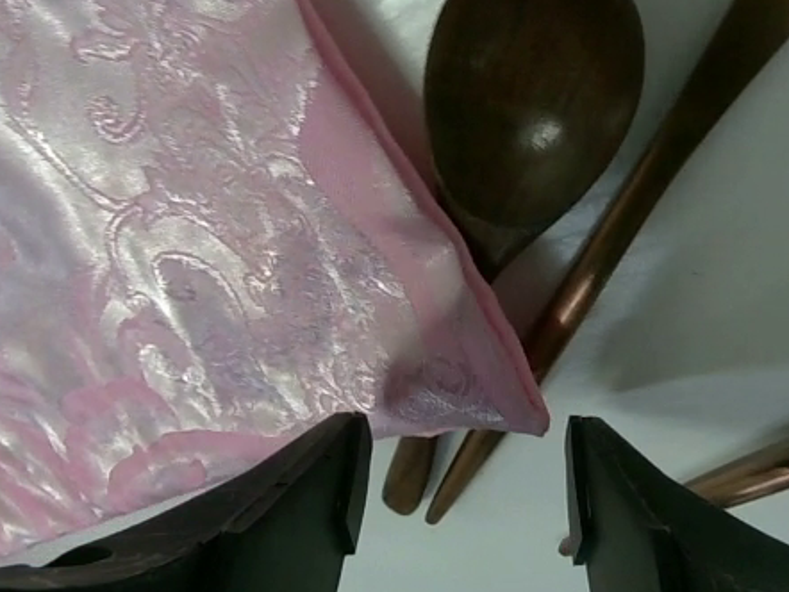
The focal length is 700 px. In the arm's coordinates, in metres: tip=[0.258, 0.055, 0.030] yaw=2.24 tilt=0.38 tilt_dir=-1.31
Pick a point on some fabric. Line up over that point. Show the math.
Fabric: pixel (177, 261)
Spot straight below the gripper: (465, 429)
Error right in the picture ≈ -0.066 m
Error up in the picture ≈ 0.026 m
Picture right, in the arm's axes = (cos(yaw), sin(yaw)) = (cos(2.24), sin(2.24)) = (-0.620, 0.784)
Picture up, in the arm's axes = (-sin(yaw), cos(yaw)) = (-0.784, -0.620)
Move = error right × picture right + error up × picture up = -0.066 × (-0.620, 0.784) + 0.026 × (-0.784, -0.620) = (0.021, -0.068) m
New position = tip + move = (0.258, 0.055) + (0.021, -0.068) = (0.279, -0.013) m
Distance to move = √(0.021² + (-0.068)²) = 0.071 m
Lined up already (within 0.02 m)? 0.071 ≥ 0.02, so no
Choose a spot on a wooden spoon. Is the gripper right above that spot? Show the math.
Wooden spoon: pixel (534, 68)
Spot straight below the gripper: (465, 429)
Error right in the picture ≈ 0.012 m
Error up in the picture ≈ 0.077 m
Picture right, in the arm's axes = (cos(yaw), sin(yaw)) = (cos(2.24), sin(2.24)) = (-0.620, 0.784)
Picture up, in the arm's axes = (-sin(yaw), cos(yaw)) = (-0.784, -0.620)
Move = error right × picture right + error up × picture up = 0.012 × (-0.620, 0.784) + 0.077 × (-0.784, -0.620) = (-0.068, -0.038) m
New position = tip + move = (0.258, 0.055) + (-0.068, -0.038) = (0.190, 0.017) m
Distance to move = √((-0.068)² + (-0.038)²) = 0.078 m
Lined up (within 0.02 m)? 0.078 ≥ 0.02, so no
